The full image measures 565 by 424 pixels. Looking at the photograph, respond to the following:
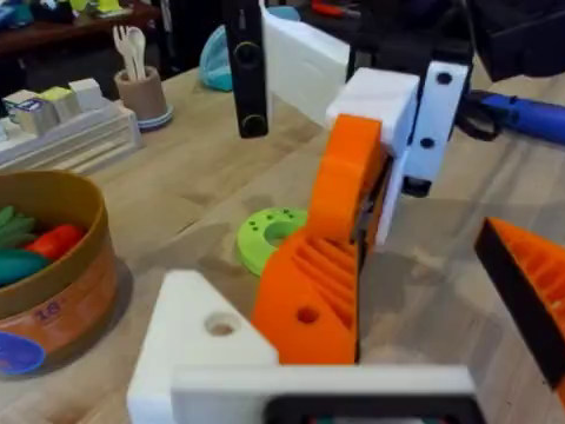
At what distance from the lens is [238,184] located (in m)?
0.502

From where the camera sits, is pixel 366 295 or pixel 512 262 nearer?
pixel 512 262

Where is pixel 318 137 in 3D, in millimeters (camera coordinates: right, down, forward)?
(49, -102, 590)

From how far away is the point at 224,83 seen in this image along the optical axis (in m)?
0.693

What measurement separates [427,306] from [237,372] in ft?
1.027

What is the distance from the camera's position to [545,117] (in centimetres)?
56.4

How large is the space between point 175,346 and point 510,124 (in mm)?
619

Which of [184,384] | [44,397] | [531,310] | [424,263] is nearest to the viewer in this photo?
[184,384]

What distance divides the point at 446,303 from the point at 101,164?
41.6 cm

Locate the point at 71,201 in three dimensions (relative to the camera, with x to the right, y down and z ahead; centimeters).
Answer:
(-17.7, -0.8, 35.6)

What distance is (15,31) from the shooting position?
4.225 ft

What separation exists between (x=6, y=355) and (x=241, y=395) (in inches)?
10.81

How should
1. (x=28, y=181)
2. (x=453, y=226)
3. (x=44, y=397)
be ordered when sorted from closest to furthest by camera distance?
(x=44, y=397)
(x=28, y=181)
(x=453, y=226)

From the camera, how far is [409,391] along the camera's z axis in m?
0.082

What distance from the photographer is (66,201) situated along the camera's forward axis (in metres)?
0.357

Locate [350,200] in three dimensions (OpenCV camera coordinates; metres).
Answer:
(0.027, -0.004, 0.169)

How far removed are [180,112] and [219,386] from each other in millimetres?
608

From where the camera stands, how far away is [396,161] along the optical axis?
248 millimetres

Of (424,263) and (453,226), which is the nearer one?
(424,263)

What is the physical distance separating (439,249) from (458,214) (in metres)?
0.063

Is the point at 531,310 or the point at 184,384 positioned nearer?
the point at 184,384

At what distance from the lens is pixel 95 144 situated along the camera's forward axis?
52.7cm

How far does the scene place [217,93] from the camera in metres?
0.698
